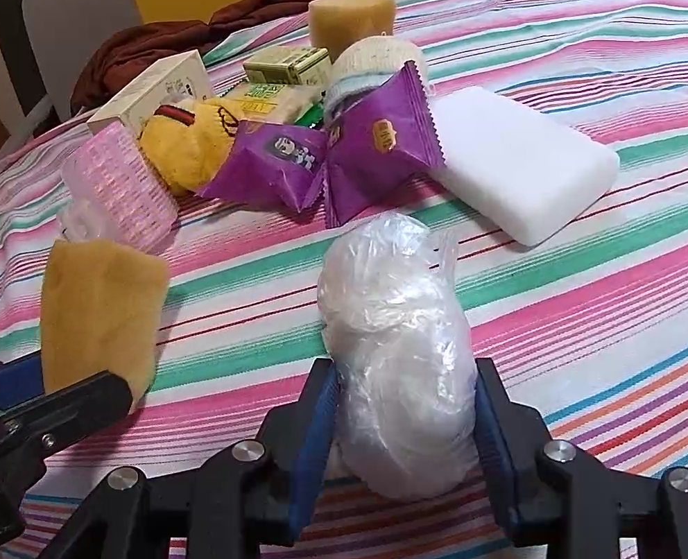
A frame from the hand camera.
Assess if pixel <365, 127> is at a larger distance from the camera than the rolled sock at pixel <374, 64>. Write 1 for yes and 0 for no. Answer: 0
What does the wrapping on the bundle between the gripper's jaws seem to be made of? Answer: It seems to be made of thin, crinkly, see-through plastic.
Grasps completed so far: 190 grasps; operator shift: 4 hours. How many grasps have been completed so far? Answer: 190 grasps
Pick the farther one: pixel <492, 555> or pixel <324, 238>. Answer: Pixel <324, 238>.
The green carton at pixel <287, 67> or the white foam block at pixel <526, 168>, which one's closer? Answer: The white foam block.
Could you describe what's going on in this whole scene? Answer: A black gripper is positioned around a wrapped bundle on a cloth with colourful stripes. Behind it is a loose collection of small things, including packets, boxes, a fuzzy yellow item and a smooth white block. A dark brown cloth lies in the background.
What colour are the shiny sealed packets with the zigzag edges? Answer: The shiny sealed packets are purple.
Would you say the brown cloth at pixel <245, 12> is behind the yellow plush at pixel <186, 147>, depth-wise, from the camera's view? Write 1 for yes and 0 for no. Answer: 1
